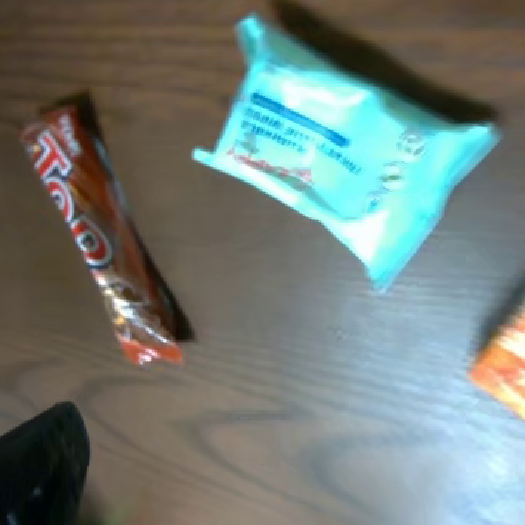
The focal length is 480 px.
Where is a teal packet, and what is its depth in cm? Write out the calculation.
Pixel: (329, 142)
Edges: (247, 73), (441, 211)
Apparent span = sqrt((441 - 247)^2 + (211 - 73)^2) = 238 px
Physical span: about 10.6 cm
Depth = focal length * physical span / apparent span = 480 * 10.6 / 238 = 21.4 cm
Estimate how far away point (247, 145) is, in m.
0.218
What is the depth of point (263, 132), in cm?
21.7
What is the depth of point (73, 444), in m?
0.085
